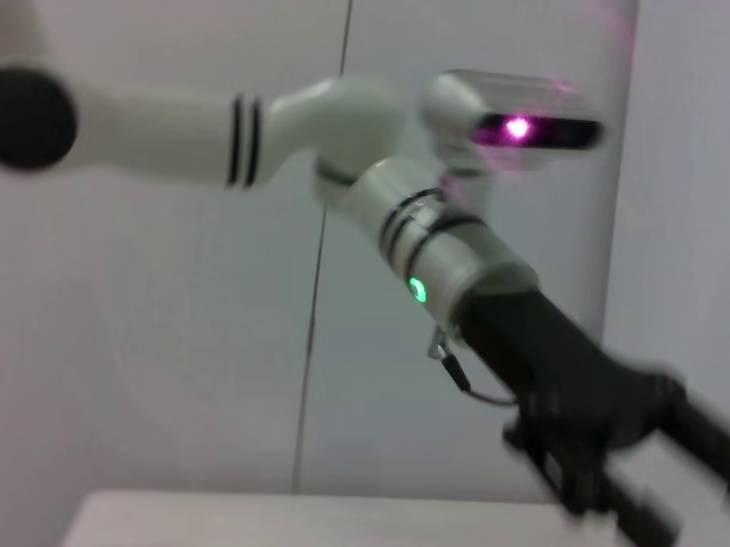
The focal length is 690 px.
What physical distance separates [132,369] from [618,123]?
0.58 m

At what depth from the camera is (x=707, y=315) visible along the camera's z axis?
64.2 cm

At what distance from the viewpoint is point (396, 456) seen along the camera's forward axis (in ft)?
2.45

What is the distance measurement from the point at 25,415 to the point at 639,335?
61.3cm

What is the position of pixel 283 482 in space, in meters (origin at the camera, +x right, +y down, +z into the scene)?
(-0.093, 0.217, 0.723)

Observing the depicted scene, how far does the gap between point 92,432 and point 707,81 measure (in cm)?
68.0

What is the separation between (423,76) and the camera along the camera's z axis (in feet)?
2.37

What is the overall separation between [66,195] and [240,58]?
0.21m

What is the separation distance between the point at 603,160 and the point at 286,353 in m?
0.41

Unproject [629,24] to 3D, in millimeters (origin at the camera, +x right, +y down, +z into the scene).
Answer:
(283, -277, 769)

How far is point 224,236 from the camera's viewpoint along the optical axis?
69.1 cm

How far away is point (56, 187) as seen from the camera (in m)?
0.65

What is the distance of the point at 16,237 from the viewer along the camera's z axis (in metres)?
0.65

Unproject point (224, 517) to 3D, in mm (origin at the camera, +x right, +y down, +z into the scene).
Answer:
(-132, 216, 619)

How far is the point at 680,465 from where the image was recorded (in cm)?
66.2

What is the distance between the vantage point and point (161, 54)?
2.174 feet

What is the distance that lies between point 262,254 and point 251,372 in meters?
0.12

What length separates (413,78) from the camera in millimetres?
721
